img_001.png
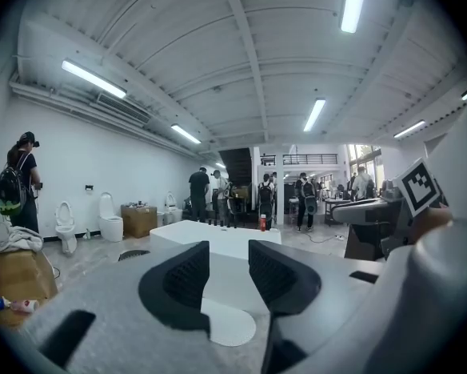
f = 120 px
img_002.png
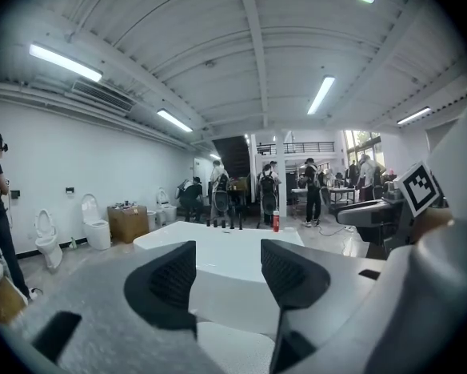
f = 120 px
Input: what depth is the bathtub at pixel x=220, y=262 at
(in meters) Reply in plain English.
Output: From the look of it, the bathtub at pixel x=220, y=262 is 0.73 m from the camera.
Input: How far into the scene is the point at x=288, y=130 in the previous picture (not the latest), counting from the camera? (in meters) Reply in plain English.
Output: From where the picture was taken, the point at x=288, y=130 in the previous picture (not the latest) is about 3.36 m away.
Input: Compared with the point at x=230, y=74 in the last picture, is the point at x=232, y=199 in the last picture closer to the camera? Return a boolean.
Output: false
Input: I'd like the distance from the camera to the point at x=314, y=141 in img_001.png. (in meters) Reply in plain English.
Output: The point at x=314, y=141 in img_001.png appears at a camera distance of 3.48 m.
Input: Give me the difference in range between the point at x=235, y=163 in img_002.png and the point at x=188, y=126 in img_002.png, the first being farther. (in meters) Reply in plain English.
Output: From the viewpoint, the point at x=235, y=163 in img_002.png is farther than the point at x=188, y=126 in img_002.png by approximately 2.38 m.
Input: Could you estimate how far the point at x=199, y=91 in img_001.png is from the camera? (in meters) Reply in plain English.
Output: The estimated depth of the point at x=199, y=91 in img_001.png from the camera is 1.84 m.
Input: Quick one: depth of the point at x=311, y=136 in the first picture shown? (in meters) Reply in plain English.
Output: Seen from the camera, the point at x=311, y=136 in the first picture shown lies at a depth of 3.49 m.
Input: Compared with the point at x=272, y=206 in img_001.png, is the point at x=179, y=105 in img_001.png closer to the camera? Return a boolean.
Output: true
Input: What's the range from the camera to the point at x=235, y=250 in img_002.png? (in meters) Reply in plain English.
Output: The distance between the lens and the point at x=235, y=250 in img_002.png is 0.91 m.
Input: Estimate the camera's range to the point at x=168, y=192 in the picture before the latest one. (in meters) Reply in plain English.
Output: The estimated depth of the point at x=168, y=192 in the picture before the latest one from the camera is 3.86 m.
